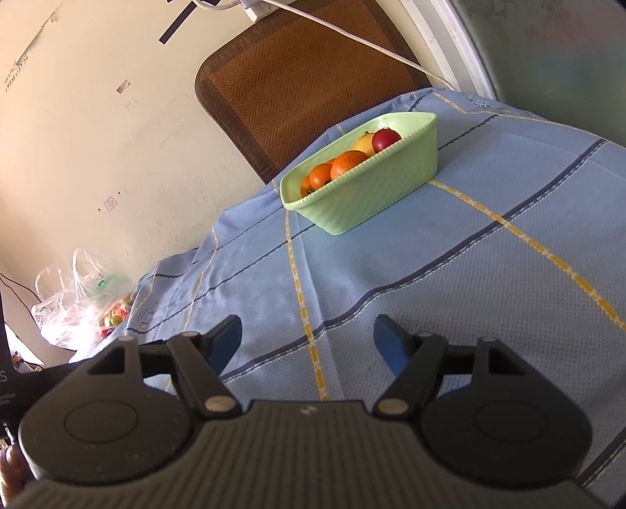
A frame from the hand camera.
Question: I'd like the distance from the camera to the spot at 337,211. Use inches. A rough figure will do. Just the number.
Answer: 10

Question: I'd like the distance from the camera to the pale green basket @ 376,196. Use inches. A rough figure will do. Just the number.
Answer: 10

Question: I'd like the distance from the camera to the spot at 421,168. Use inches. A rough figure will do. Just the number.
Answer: 10

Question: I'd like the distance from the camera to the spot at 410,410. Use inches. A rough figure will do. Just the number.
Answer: 2

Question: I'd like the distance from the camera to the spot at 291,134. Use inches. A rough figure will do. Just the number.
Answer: 20

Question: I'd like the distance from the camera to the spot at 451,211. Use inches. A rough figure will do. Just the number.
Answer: 8

